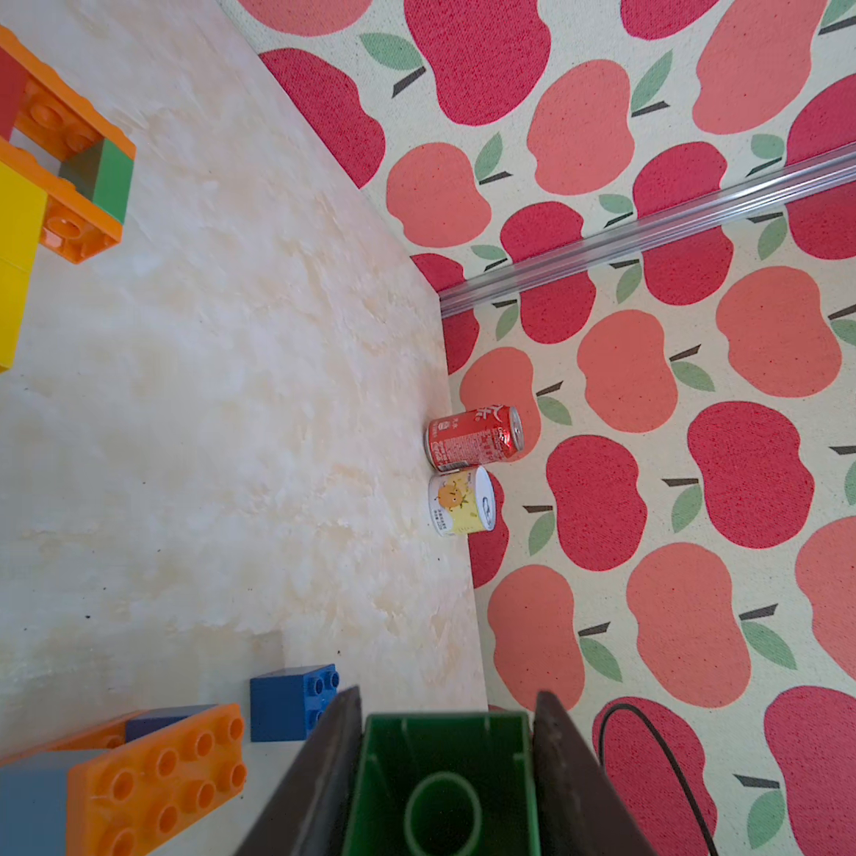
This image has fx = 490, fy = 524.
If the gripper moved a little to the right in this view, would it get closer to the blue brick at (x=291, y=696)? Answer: No.
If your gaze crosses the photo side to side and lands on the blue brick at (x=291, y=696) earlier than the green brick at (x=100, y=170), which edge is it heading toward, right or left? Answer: Left.
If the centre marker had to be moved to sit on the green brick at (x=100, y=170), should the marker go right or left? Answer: Left.
